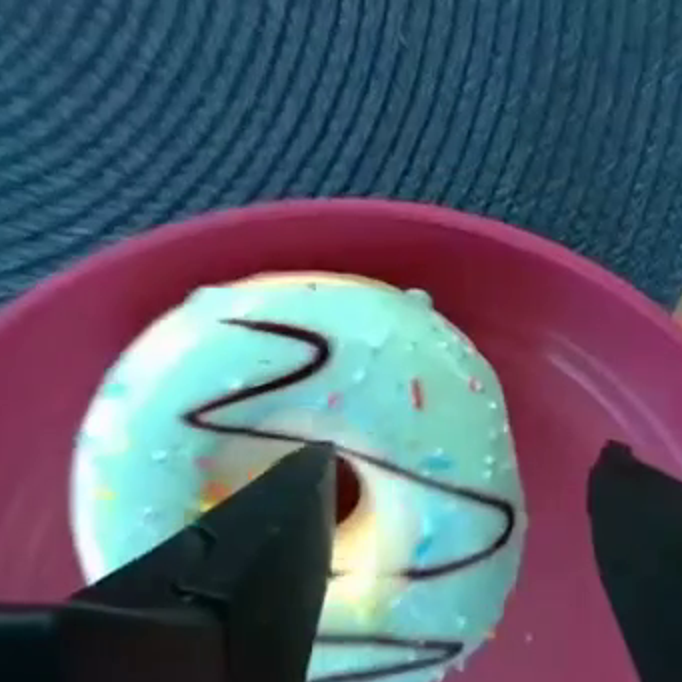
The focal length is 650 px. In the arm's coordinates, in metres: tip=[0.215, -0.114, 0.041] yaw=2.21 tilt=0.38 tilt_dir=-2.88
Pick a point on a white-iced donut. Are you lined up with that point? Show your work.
White-iced donut: at (367, 381)
Where the gripper would land: (470, 477)
Gap right in the picture ~ -0.017 m
Gap up in the picture ~ 0.017 m
Picture right, in the arm's axes = (cos(yaw), sin(yaw)) = (cos(2.21), sin(2.21)) = (-0.597, 0.803)
Picture up, in the arm's axes = (-sin(yaw), cos(yaw)) = (-0.803, -0.597)
Move = gap right * picture right + gap up * picture up = -0.017 * (-0.597, 0.803) + 0.017 * (-0.803, -0.597) = (-0.004, -0.024) m
Target = tip + move = (0.215, -0.114) + (-0.004, -0.024) = (0.211, -0.138) m
Length of the move = sqrt((-0.004)**2 + (-0.024)**2) = 0.024 m
Lined up (within 0.02 m)? 0.024 >= 0.02, so no
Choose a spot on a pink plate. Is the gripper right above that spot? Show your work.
Pink plate: at (647, 401)
Where the gripper would land: (470, 477)
Gap right in the picture ~ 0.043 m
Gap up in the picture ~ 0.012 m
Picture right, in the arm's axes = (cos(yaw), sin(yaw)) = (cos(2.21), sin(2.21)) = (-0.597, 0.803)
Picture up, in the arm's axes = (-sin(yaw), cos(yaw)) = (-0.803, -0.597)
Move = gap right * picture right + gap up * picture up = 0.043 * (-0.597, 0.803) + 0.012 * (-0.803, -0.597) = (-0.035, 0.027) m
Target = tip + move = (0.215, -0.114) + (-0.035, 0.027) = (0.180, -0.087) m
Length of the move = sqrt((-0.035)**2 + 0.027**2) = 0.044 m
Lined up (within 0.02 m)? 0.044 >= 0.02, so no
